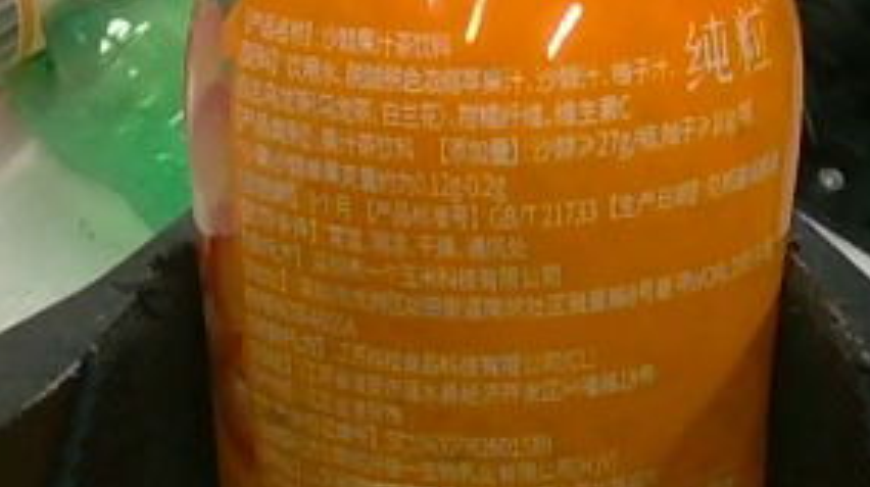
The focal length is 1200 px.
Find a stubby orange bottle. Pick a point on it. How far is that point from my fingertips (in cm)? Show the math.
Where the fingertips would meet: at (489, 277), depth ≈ 14.8 cm
Stubby orange bottle: at (497, 93), depth ≈ 9.6 cm
Ahead = object depth − fingertip depth = 9.6 − 14.8 = -5.2 cm
Right of the fingertips ≈ 0.4 cm
Down from the fingertips ≈ -2.3 cm
Distance = √(ahead² + right² + down²) = √((-5.2)² + 0.4² + (-2.3)²) = 5.7 cm
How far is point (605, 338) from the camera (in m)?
0.102
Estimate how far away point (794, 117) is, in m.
0.118
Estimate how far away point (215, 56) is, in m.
0.107
